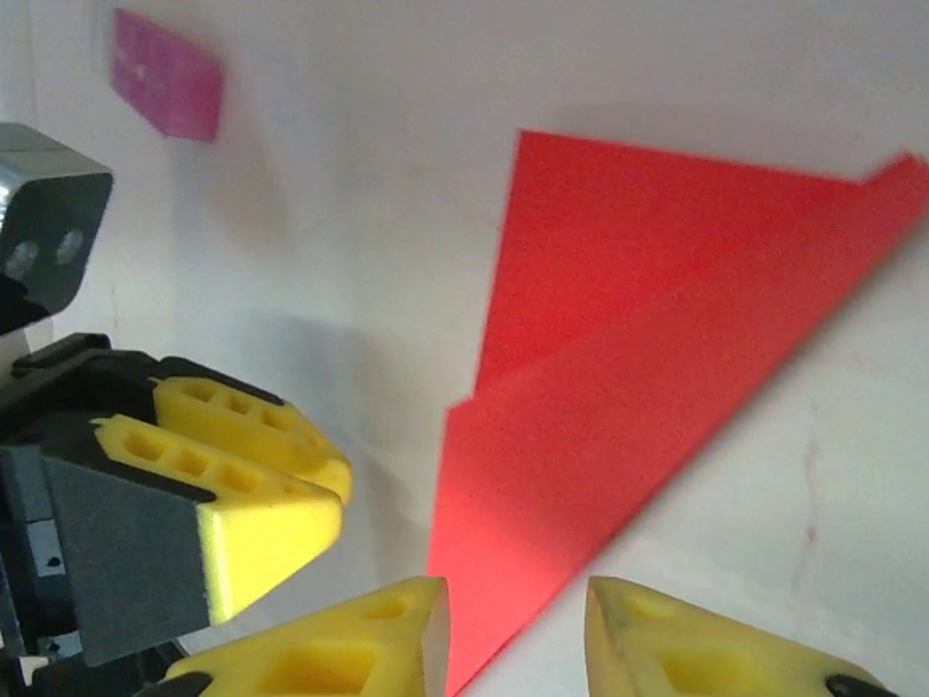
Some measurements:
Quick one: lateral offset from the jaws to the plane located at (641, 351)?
2.8 cm to the right

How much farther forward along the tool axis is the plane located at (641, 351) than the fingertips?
roughly 6.3 cm

